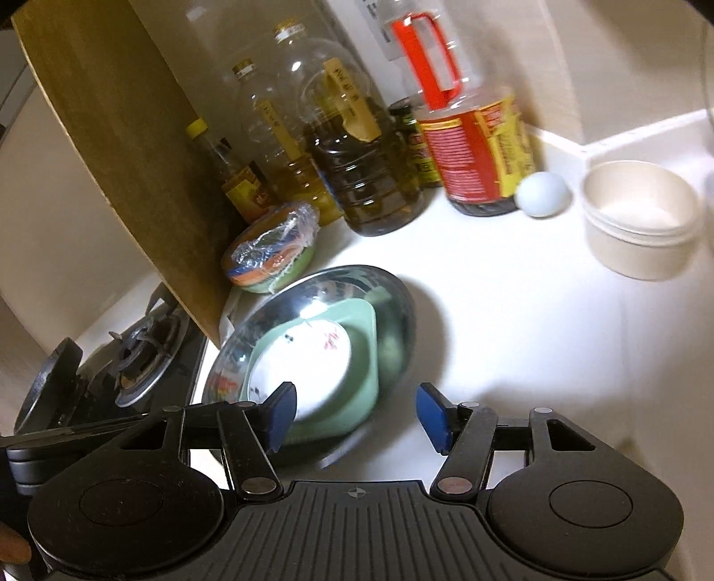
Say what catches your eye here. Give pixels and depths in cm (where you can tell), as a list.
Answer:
- red-labelled bottle (473, 148): 27.6 cm
- film-wrapped striped bowl (272, 255)
- egg (542, 195): 27.1 cm

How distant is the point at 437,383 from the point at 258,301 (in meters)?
0.28

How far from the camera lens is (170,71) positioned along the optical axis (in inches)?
16.65

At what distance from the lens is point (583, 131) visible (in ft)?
0.77

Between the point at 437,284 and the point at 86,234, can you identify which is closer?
the point at 437,284

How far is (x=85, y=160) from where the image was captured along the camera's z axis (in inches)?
8.83

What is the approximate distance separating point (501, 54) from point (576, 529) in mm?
430

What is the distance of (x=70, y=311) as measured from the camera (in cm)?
75.8

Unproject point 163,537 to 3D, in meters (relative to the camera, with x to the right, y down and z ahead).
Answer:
(-0.031, 0.037, 0.038)

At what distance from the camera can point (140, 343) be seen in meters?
0.45

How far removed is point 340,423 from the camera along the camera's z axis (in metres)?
0.22

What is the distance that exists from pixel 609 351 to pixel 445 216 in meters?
0.25

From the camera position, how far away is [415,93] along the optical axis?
11.04 inches

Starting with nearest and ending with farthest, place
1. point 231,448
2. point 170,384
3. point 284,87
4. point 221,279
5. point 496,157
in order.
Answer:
point 231,448, point 496,157, point 284,87, point 170,384, point 221,279

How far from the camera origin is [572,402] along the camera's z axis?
169 millimetres

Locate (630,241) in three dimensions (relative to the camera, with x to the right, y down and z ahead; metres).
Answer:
(0.196, -0.048, 0.175)

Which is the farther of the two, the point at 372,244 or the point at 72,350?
the point at 72,350

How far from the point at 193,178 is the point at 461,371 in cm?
44.7
